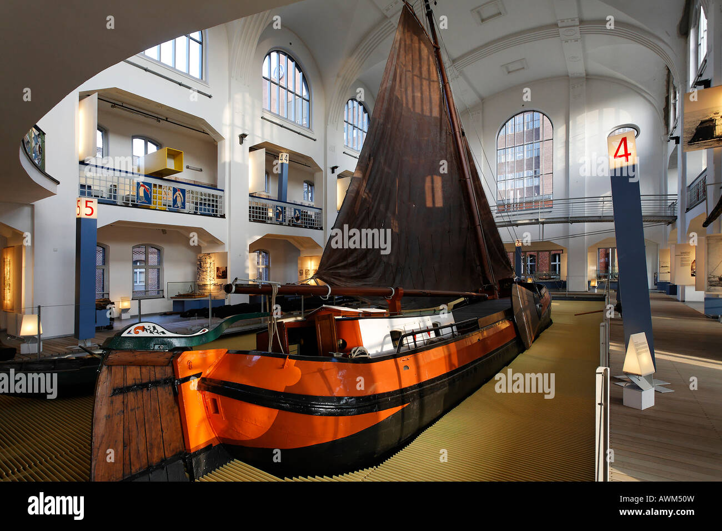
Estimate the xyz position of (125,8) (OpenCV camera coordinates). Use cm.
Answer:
(-119, -129, 182)

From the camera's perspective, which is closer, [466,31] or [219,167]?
[219,167]

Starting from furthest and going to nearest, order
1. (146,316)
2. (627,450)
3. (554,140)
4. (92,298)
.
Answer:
(554,140)
(146,316)
(92,298)
(627,450)

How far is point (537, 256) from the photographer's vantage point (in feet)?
63.2

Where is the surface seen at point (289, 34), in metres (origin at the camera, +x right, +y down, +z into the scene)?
(-2.60, -8.43, 13.16)

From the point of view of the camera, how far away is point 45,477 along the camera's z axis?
101 inches

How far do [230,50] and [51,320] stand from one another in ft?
30.8

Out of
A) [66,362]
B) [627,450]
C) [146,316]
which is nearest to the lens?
[627,450]

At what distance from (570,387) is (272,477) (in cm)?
356

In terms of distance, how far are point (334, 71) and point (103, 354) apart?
14.6 meters

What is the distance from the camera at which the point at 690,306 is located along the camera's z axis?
35.2ft

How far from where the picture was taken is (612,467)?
2.29 m

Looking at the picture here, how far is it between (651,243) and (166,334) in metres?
20.7

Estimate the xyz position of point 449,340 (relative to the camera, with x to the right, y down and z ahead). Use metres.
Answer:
(0.87, 0.74, 3.54)

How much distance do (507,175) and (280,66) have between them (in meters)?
12.8

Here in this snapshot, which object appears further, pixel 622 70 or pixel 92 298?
pixel 622 70

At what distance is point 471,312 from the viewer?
210 inches

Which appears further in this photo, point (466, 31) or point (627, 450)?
point (466, 31)

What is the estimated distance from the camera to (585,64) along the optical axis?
1603 cm

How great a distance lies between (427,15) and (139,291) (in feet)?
33.7

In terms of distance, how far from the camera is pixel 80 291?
22.7 feet

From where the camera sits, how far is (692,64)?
942cm

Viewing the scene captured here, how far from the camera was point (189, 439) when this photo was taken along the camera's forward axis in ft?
7.63
